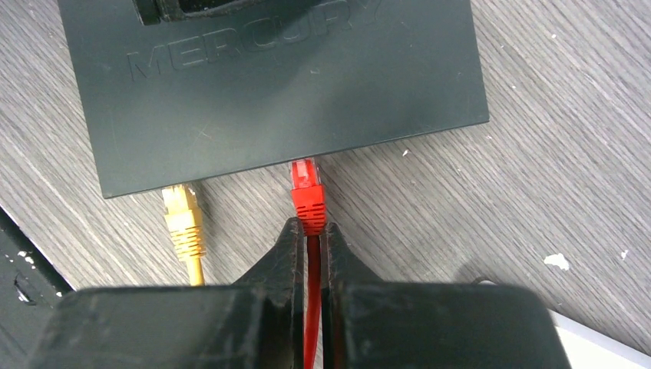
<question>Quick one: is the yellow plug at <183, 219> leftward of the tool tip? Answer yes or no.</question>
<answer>yes</answer>
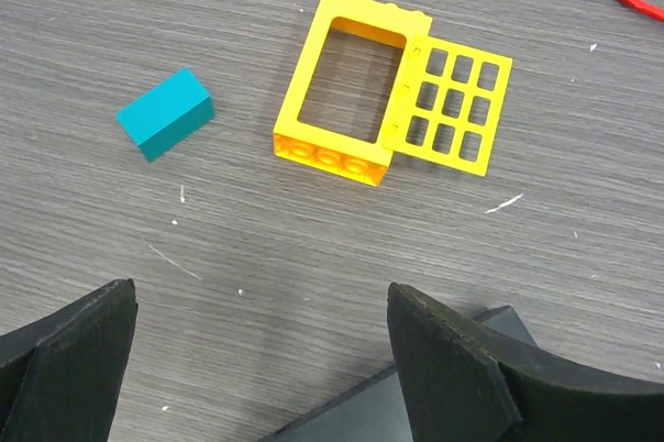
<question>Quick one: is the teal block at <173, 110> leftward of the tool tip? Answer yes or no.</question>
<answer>yes</answer>
